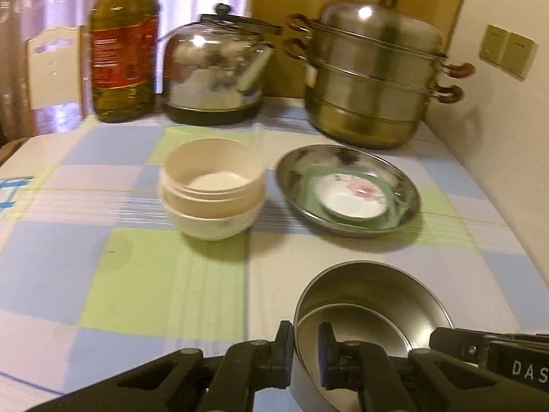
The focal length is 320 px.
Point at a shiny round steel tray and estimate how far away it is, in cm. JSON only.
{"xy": [346, 166], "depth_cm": 50.6}
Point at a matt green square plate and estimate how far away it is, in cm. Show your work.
Position in the image: (390, 219)
Opposite edges: (301, 188), (405, 208)
Size in pixels = sqrt((405 - 301)**2 + (208 - 188)**2) = 106 px
Physical size ~ 15.4 cm
Depth = focal length * physical size / size in pixels = 320 * 15.4 / 106 = 46.5 cm
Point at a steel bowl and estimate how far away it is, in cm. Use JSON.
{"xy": [371, 305], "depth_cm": 22.5}
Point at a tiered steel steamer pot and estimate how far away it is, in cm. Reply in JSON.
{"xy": [371, 73], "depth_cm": 48.2}
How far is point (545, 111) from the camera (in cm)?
40.2
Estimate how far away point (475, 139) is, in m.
0.610
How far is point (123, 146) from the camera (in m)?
0.481
